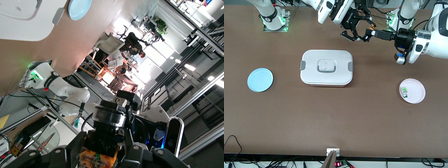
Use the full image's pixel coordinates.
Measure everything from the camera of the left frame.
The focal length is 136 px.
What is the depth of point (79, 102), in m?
0.87
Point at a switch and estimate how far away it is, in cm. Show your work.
Location: (98, 158)
Edges: (79, 157), (115, 161)
Span in pixels = √((115 - 79)² + (161 - 157)²) = 36 px
Actual span ≈ 3.5 cm
Depth = focal length × actual span / span in pixels = 136 × 3.5 / 36 = 13.2 cm
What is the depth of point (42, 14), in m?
0.43
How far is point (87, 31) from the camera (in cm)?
116.0
